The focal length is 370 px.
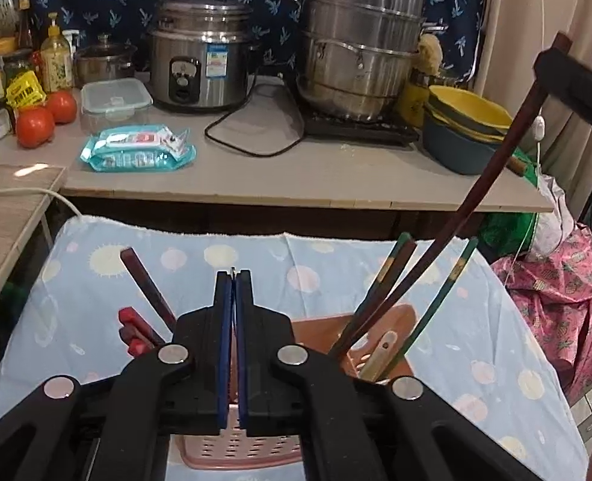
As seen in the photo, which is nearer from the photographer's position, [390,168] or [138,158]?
[138,158]

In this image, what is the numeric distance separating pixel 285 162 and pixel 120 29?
705 millimetres

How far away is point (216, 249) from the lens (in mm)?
503

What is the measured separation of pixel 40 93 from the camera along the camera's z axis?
26.05 inches

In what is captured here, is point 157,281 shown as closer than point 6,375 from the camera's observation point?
No

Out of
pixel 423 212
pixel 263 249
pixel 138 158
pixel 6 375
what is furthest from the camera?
pixel 423 212

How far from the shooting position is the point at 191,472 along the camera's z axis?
0.277 metres

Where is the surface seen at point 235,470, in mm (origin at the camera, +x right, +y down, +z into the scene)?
(-45, 214, 290)

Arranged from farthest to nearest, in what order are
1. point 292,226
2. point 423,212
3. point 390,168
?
point 423,212 > point 390,168 > point 292,226

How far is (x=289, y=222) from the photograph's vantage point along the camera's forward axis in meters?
0.650

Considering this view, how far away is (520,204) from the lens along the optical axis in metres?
0.737

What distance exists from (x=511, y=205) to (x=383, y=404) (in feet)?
2.653

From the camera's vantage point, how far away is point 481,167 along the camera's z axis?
2.546ft

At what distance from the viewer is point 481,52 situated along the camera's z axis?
0.949 meters

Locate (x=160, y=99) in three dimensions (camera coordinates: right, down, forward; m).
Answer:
(-0.307, -0.320, 0.762)

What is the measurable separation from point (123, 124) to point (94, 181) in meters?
0.166

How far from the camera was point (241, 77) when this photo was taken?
0.804 metres

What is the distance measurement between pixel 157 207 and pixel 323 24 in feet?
1.611

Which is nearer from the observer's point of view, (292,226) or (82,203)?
(82,203)

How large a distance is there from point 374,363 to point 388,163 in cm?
54.0

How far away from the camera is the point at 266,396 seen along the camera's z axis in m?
0.074

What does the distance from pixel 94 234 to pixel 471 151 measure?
748 mm

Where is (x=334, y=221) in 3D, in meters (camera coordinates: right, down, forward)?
(0.070, -0.034, 0.677)
